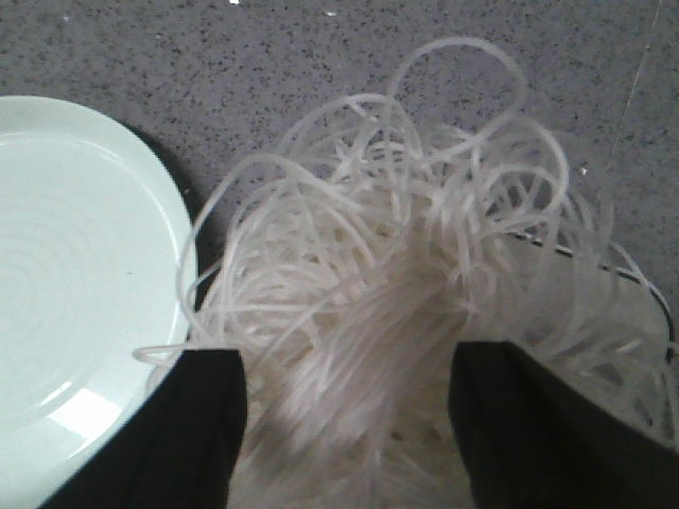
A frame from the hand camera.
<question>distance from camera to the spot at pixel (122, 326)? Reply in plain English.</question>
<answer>It's roughly 22.3 centimeters from the lens.</answer>
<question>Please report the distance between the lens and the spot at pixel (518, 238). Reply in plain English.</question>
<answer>22.3 centimeters from the camera.</answer>
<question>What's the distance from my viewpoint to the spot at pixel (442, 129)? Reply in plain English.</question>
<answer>24.7 centimeters.</answer>
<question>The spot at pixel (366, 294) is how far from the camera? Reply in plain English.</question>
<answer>Approximately 12.2 centimeters.</answer>
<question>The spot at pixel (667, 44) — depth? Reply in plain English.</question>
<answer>It's 26.4 centimeters away.</answer>
